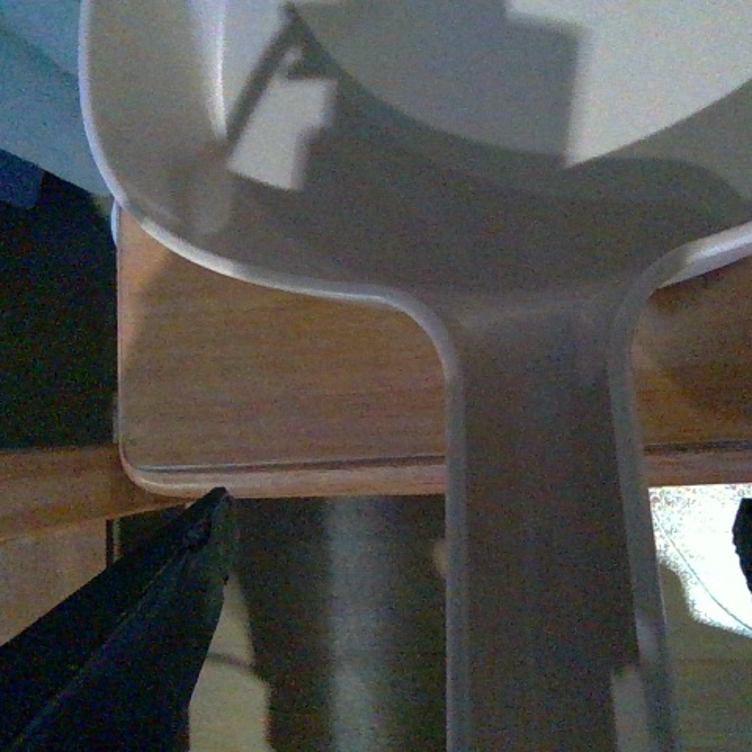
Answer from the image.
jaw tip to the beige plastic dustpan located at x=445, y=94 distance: 5.3 inches
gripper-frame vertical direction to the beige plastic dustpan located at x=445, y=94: up
